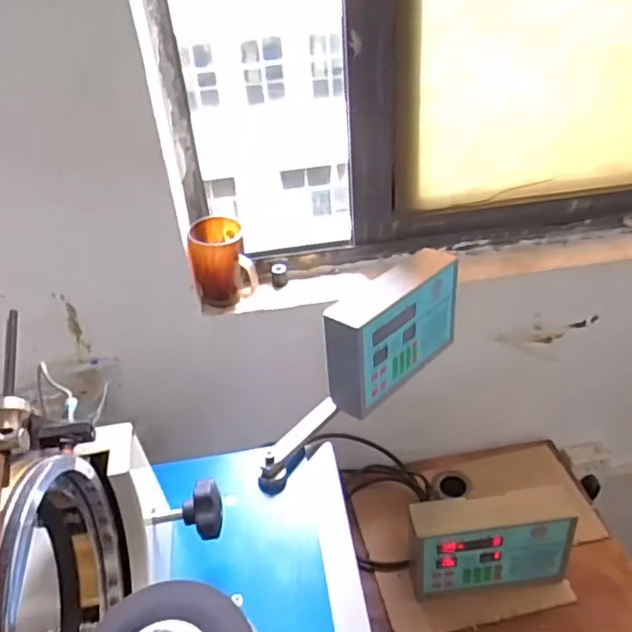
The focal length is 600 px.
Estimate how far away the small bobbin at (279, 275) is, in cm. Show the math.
Edges: (279, 262), (279, 289)
Actual span ~ 4.2 cm
Span in the image = 289 - 262 = 27 px
Distance from the camera = focal length * actual span / span in the image = 600 * 4.2 / 27 = 93.3 cm
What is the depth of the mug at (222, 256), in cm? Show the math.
Edges: (208, 216), (234, 305)
Actual span ~ 13.7 cm
Span in the image = sqrt((234 - 208)**2 + (305 - 216)**2) = 93 px
Distance from the camera = focal length * actual span / span in the image = 600 * 13.7 / 93 = 88.4 cm
